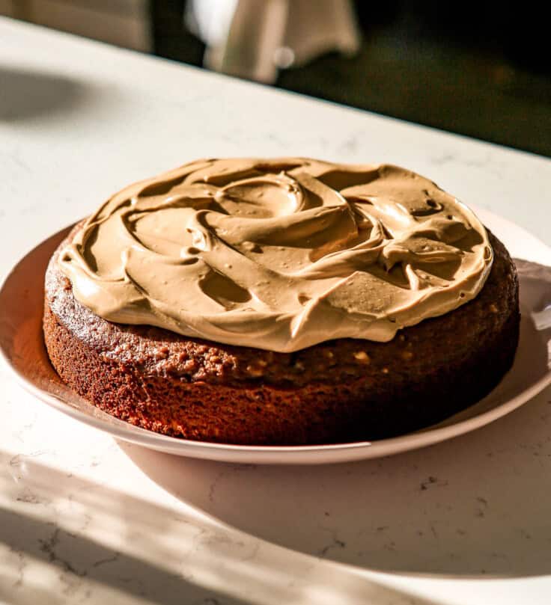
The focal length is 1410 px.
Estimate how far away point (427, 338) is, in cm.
61.3
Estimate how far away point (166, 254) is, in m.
0.655
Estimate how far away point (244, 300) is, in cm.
62.1
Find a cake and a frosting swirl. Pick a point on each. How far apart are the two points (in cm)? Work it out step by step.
Cake: at (283, 303), depth ≈ 61.4 cm
Frosting swirl: at (278, 253), depth ≈ 65.5 cm
Gap in the image plane ≈ 2.3 cm
Depth gap = 65.5 - 61.4 = 4.1 cm
Straight-line distance = √(gap in the image plane² + depth gap²) = √(2.3² + 4.1²) = 4.7 cm
